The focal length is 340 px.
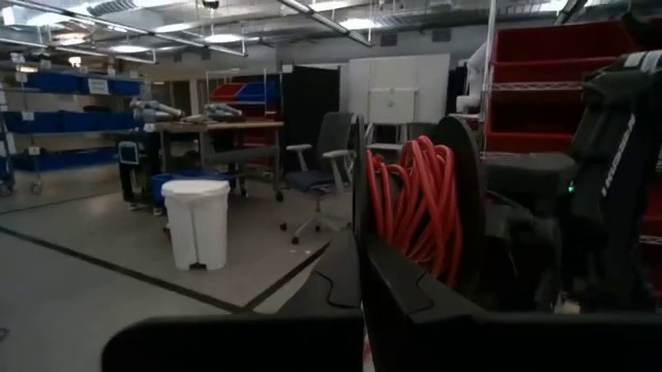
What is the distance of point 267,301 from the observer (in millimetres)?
2030

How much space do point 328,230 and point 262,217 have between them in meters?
0.798

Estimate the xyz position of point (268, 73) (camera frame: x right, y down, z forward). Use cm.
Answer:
(-98.1, -174.5, 506.3)

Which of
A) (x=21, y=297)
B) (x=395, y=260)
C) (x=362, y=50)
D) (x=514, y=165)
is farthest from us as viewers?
(x=362, y=50)

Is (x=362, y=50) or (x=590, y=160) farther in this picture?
(x=362, y=50)

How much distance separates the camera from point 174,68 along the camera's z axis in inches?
229.61

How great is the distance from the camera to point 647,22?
4.684ft

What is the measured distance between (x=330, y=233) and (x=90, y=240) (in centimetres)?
209.6

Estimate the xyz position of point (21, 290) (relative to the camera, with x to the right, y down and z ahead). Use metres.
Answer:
(-1.968, 0.644, 2.092)

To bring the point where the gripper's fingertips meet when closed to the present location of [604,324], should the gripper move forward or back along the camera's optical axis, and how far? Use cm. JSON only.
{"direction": "back", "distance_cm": 7.3}

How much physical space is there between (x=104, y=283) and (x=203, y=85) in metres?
4.287

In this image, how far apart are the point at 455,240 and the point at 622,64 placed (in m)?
0.434

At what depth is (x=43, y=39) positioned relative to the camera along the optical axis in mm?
5016

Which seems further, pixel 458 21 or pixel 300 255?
pixel 458 21

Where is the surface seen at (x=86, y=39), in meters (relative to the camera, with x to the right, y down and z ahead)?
(-3.942, -2.385, 5.287)

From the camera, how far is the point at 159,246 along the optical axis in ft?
9.103

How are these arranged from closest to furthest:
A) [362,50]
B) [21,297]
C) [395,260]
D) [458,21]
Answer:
1. [395,260]
2. [21,297]
3. [458,21]
4. [362,50]

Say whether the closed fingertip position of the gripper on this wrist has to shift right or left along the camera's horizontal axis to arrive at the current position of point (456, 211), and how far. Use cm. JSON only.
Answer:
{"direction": "right", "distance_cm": 3.4}

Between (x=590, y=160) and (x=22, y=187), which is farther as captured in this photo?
(x=22, y=187)

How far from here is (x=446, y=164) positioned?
123mm

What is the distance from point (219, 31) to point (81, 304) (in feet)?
16.558

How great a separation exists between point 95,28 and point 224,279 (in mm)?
5287

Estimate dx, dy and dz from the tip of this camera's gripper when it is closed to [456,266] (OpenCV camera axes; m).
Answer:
(0.032, 0.007, 0.005)

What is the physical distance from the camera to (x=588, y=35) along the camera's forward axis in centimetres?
159.8

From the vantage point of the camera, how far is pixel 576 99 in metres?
1.526

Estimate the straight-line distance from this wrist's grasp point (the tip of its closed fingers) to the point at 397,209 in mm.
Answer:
20

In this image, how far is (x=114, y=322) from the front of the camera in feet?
5.895
